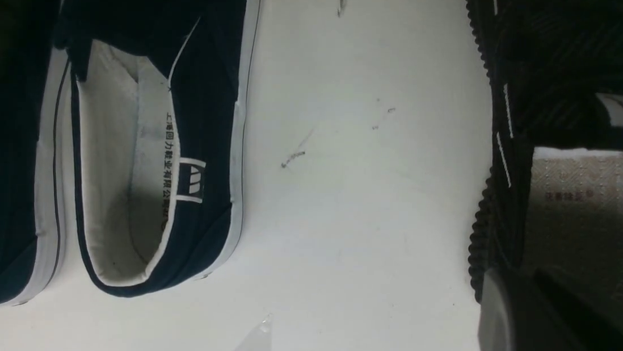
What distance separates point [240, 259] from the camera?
Roughly 32.1 centimetres from the viewpoint.
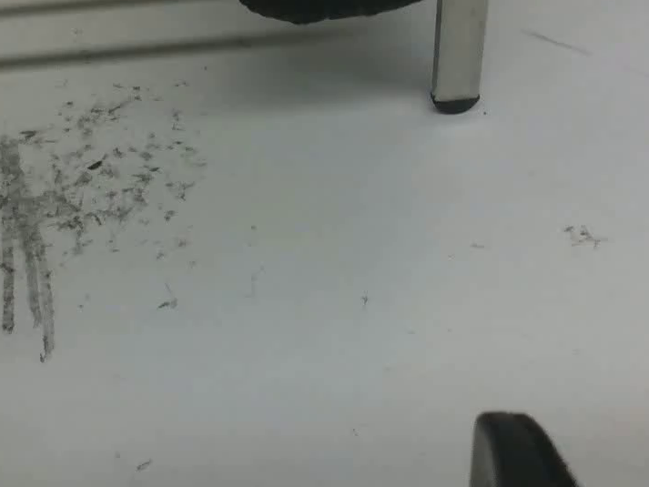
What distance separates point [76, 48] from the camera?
Roughly 46.8 centimetres from the viewpoint.
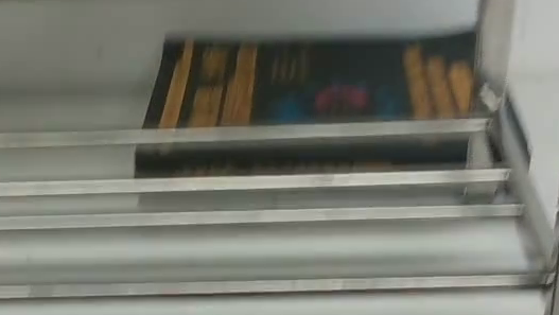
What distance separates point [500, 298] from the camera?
Roughly 56.2 centimetres from the viewpoint.
